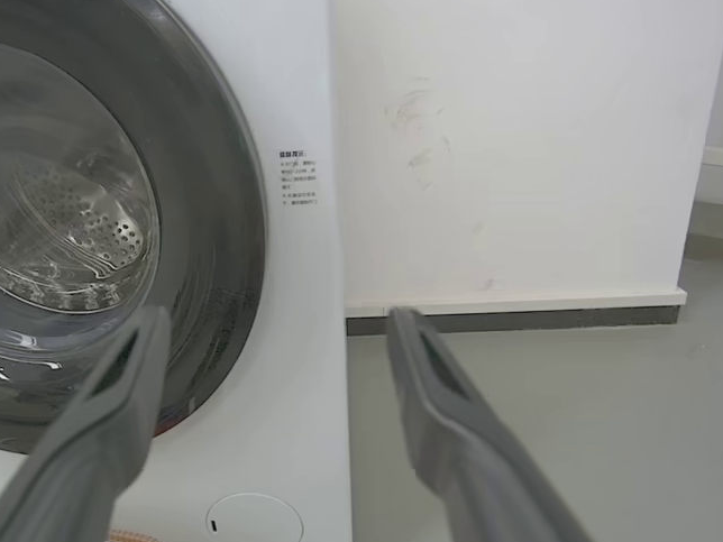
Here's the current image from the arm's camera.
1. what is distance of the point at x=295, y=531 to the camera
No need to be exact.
roughly 0.63 meters
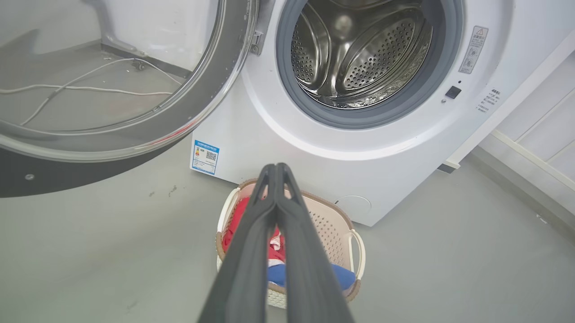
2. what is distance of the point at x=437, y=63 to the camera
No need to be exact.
roughly 0.42 meters
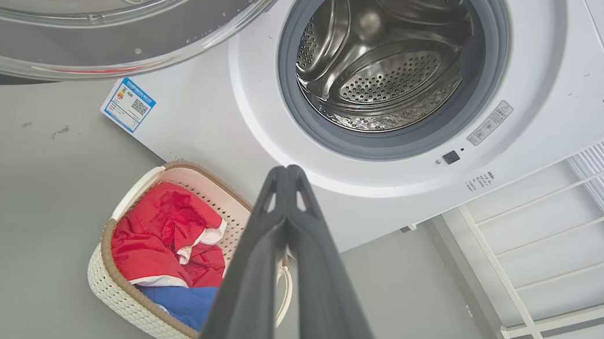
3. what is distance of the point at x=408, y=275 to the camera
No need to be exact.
roughly 1.25 meters
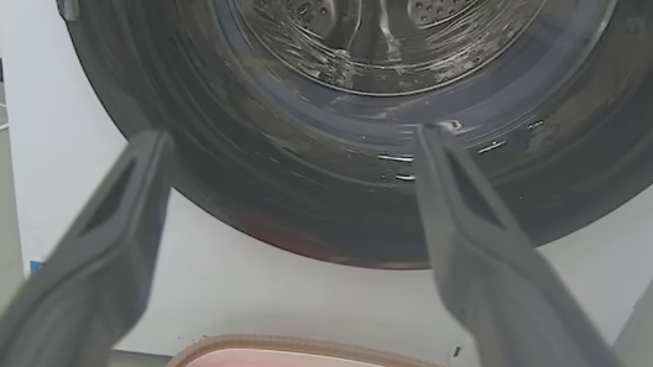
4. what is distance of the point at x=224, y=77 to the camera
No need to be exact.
roughly 0.47 meters
